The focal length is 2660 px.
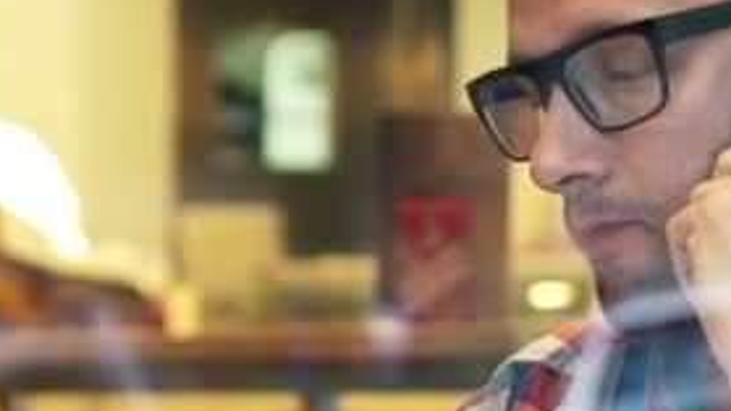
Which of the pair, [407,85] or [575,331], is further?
[407,85]

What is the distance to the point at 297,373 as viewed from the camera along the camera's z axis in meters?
3.76

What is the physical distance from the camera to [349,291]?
4.27 metres

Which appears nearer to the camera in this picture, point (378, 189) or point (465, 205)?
point (465, 205)

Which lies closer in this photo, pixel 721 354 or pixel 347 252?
pixel 721 354

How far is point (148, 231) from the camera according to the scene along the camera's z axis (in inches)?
257

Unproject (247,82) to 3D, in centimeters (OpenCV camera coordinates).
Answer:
(-29, -30, 657)

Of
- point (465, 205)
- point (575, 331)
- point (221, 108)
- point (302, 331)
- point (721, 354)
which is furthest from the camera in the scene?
point (221, 108)

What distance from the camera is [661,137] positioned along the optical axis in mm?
1172

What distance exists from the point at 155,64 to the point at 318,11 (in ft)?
4.93

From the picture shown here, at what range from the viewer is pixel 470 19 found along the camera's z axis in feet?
5.97

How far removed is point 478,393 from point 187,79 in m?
5.30

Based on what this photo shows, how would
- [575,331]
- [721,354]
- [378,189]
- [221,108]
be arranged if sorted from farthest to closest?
[221,108]
[378,189]
[575,331]
[721,354]

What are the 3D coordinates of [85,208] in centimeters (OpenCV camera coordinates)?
(-65, 1, 625)

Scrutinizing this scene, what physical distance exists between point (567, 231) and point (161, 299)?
383 centimetres

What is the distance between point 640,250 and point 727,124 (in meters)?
0.07

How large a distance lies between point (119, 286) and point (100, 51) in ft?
8.34

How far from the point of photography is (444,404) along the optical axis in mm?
1979

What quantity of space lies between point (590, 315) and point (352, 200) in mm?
2738

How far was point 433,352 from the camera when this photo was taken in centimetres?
295

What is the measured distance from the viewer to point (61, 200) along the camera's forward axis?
198 inches

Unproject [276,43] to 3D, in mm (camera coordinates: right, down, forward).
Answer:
(-189, -346, 5699)

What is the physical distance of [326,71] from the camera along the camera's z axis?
531 cm
